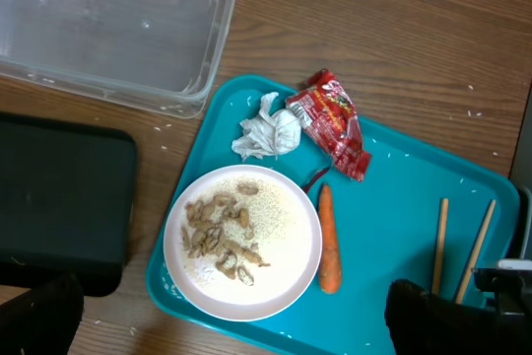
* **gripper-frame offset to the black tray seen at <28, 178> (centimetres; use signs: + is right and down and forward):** -24.6, +9.4, +26.6
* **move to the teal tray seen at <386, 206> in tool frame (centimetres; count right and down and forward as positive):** +19.0, +13.7, +27.5
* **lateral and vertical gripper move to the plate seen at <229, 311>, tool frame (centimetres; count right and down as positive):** -0.8, +24.1
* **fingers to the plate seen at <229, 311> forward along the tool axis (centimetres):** 20.5
